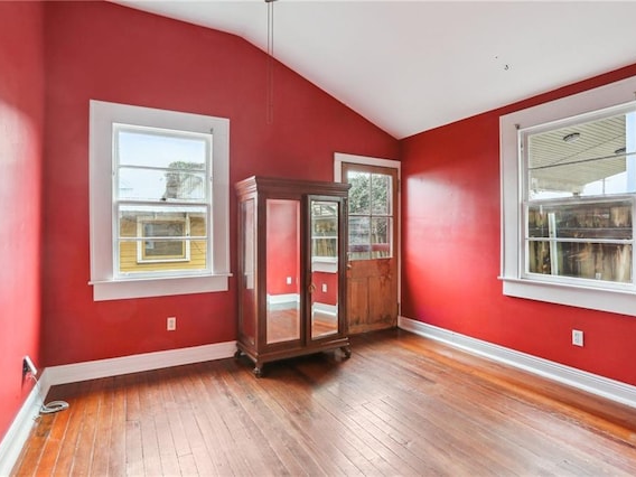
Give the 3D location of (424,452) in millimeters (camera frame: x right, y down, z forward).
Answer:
(624, 1256, 2093)

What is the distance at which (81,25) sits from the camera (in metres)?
2.98

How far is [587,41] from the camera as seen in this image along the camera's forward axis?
2.61 metres

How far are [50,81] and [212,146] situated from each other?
1372 mm

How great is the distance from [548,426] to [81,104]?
4.32 metres

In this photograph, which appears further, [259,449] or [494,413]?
[494,413]

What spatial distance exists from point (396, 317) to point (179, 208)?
310 cm

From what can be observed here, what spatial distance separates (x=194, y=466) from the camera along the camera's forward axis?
1.94 m

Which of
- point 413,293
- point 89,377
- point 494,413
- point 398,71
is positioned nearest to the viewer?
point 494,413

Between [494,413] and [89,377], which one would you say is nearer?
[494,413]

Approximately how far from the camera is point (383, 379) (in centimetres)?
314

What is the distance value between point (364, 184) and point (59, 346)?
359 cm

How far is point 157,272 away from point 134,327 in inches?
20.9

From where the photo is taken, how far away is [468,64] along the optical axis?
10.5 feet

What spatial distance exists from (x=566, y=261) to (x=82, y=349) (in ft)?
14.1

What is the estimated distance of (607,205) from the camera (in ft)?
9.46

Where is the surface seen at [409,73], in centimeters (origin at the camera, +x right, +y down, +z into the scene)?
(91, -165, 356)

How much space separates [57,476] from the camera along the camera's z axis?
1842mm

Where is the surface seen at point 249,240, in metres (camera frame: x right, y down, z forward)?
(-0.67, 0.02, 3.42)

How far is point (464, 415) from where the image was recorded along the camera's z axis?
2.51 meters

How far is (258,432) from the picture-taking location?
2274 millimetres

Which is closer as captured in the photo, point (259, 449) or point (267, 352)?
point (259, 449)

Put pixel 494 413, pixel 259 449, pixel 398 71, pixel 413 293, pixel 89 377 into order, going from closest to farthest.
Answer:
1. pixel 259 449
2. pixel 494 413
3. pixel 89 377
4. pixel 398 71
5. pixel 413 293
